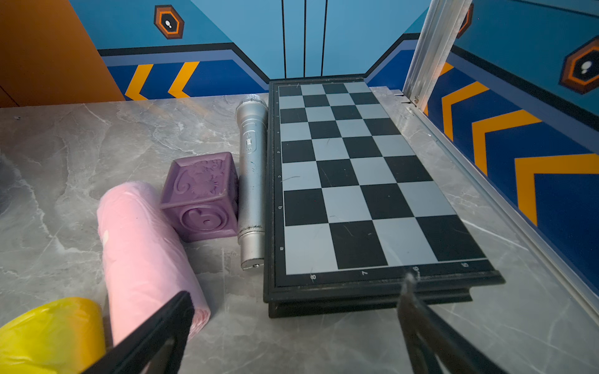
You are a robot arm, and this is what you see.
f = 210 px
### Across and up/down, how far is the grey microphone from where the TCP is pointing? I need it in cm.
left by 5.7 / up by 4.5

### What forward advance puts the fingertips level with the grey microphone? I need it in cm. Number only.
23.0

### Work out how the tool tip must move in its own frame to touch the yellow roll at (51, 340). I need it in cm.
left by 14.0 / down by 4.2 / forward by 0.6

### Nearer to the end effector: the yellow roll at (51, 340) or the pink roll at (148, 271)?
pink roll

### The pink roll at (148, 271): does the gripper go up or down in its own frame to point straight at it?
down

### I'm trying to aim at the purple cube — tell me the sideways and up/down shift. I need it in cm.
left by 7.8 / up by 0.1

